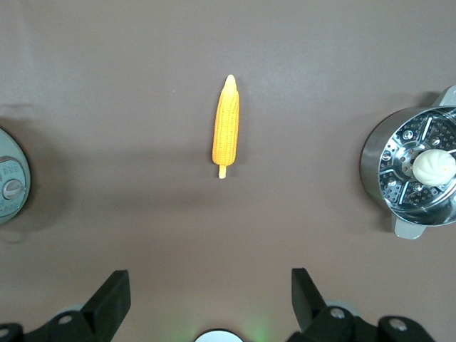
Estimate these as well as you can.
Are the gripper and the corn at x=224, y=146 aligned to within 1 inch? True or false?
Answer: False.
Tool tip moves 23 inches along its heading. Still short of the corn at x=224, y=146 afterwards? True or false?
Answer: False.
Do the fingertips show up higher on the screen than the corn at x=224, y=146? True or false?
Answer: False.
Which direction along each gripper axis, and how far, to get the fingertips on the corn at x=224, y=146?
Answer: Right 0.1 inches, then up 2.6 inches, then forward 15.9 inches.
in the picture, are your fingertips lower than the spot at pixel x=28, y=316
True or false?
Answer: False.
